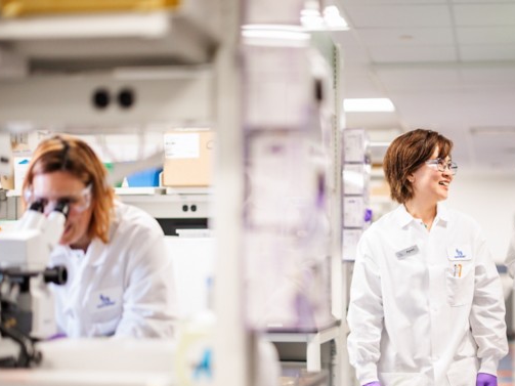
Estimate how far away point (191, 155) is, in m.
3.531
